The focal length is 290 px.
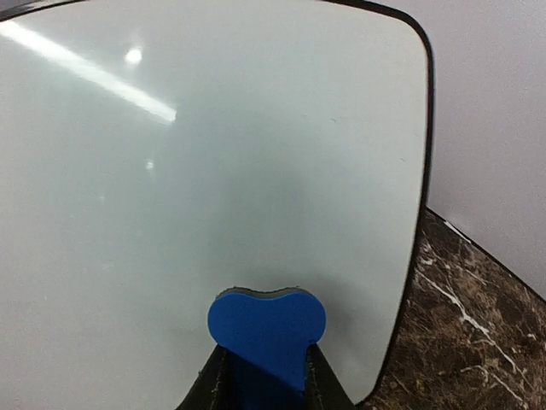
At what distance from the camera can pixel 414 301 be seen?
0.321 m

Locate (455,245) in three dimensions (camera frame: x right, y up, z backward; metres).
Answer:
(0.303, -0.064, -0.397)

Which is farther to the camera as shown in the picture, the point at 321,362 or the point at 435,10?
the point at 435,10

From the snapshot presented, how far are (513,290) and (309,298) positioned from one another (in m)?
0.504

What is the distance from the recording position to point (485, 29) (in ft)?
0.853

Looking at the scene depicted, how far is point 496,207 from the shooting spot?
381 mm

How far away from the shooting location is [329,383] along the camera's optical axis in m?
0.067

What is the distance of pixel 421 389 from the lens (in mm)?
249

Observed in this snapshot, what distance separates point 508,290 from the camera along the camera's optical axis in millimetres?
358

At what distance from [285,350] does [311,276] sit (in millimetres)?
66

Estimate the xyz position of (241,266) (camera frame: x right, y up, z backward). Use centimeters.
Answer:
(-1.2, -3.1, -14.4)

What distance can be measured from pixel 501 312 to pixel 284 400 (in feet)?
1.470

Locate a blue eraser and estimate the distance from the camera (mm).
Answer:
(267, 325), 85 mm

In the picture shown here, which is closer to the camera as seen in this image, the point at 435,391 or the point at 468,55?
the point at 435,391

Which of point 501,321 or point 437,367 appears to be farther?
point 501,321

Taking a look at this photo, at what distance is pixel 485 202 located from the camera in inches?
15.35

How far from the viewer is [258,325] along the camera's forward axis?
84 millimetres
